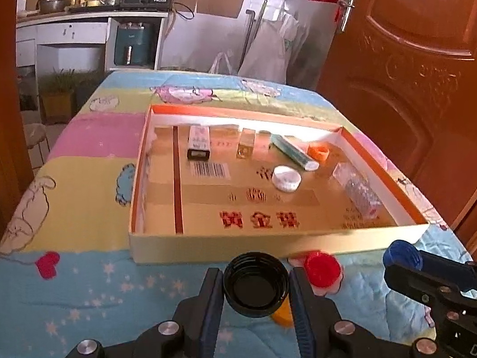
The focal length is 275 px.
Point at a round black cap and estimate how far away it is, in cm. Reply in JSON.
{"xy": [256, 289], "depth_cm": 12.4}
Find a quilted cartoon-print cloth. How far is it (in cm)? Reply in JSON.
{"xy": [90, 295], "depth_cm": 15.6}
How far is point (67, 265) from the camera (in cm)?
16.6
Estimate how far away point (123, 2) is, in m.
1.085
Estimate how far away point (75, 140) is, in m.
0.280
